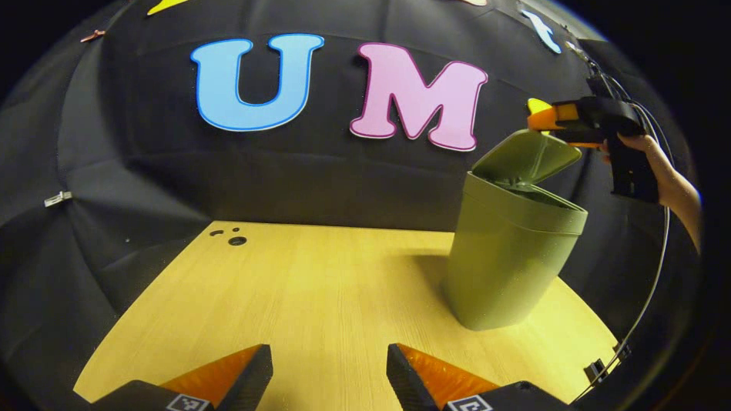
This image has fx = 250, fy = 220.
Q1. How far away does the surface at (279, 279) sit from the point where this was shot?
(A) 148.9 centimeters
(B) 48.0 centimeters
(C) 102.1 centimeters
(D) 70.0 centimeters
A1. B

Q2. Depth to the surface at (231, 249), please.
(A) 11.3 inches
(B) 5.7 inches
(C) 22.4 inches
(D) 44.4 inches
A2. C

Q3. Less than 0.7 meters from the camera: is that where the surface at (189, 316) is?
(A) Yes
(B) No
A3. A

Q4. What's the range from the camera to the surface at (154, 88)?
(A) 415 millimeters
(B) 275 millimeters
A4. A

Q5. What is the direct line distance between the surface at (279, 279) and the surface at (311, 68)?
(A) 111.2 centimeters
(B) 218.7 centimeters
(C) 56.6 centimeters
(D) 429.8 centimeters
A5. C

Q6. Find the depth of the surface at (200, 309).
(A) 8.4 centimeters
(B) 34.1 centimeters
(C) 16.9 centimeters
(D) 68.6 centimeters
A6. B

